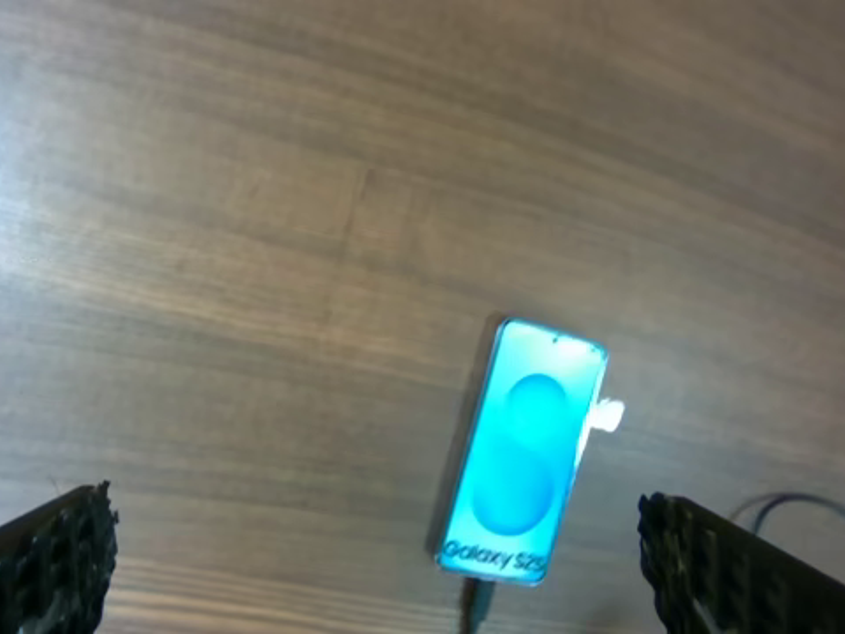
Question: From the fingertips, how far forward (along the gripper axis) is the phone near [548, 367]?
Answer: I'd say 210 millimeters.

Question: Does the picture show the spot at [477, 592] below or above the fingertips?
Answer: In the picture, the spot at [477, 592] is below the fingertips.

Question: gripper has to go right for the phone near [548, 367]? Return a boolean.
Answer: true

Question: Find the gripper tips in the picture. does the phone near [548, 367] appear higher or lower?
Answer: In the picture, the phone near [548, 367] appears higher than the gripper tips.

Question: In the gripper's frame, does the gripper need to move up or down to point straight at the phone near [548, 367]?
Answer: It's down.

